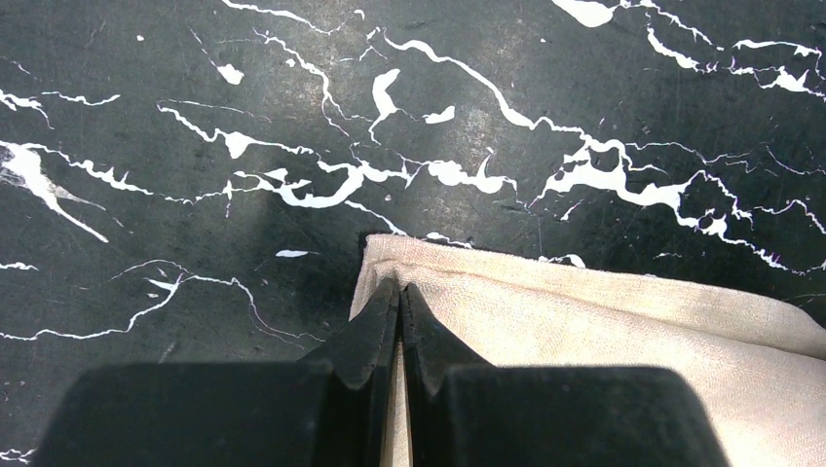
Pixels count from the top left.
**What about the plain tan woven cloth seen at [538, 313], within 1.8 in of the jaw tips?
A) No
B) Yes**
A)

